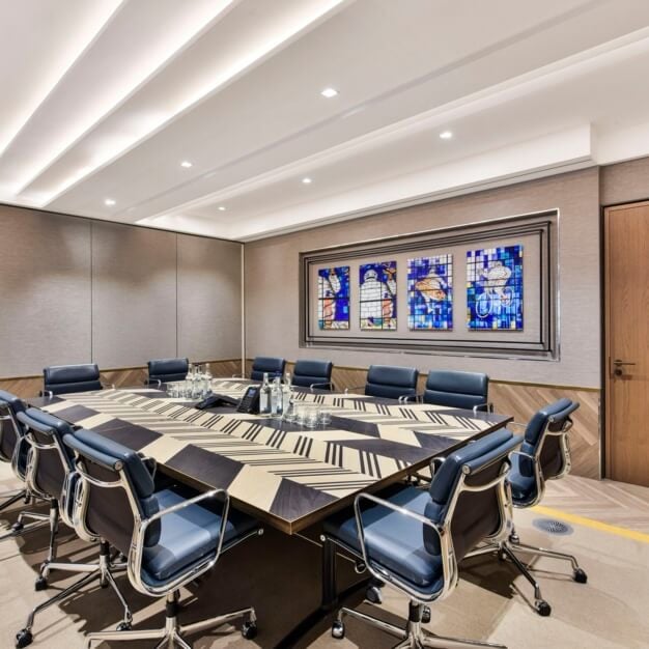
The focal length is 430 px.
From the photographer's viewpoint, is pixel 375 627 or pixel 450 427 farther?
pixel 450 427

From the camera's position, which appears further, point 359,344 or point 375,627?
point 359,344

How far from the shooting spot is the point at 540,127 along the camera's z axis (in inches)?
146

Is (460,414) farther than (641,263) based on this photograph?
No

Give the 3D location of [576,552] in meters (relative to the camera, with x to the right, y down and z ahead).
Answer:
(1.58, 1.42, 2.70)

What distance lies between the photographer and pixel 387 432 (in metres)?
2.57

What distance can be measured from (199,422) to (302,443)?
0.84 meters

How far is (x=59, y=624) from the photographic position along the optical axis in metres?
2.03

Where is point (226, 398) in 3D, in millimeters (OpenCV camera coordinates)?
(-780, 590, 3436)

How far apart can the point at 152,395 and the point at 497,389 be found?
334cm

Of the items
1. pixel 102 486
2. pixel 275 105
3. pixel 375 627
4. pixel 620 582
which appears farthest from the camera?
pixel 275 105

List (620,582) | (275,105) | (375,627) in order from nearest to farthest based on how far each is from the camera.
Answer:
1. (375,627)
2. (620,582)
3. (275,105)

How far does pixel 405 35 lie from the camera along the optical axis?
2.19 m

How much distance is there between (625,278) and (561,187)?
1008 millimetres

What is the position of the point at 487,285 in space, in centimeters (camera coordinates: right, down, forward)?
(172, -41, 455)

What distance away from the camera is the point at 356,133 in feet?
11.0

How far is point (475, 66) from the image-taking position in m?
2.48

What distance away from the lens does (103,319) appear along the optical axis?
566 cm

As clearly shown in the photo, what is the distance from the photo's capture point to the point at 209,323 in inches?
267

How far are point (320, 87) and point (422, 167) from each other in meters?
2.26

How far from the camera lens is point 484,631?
6.54ft

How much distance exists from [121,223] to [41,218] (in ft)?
3.07

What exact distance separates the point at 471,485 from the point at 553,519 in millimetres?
2098
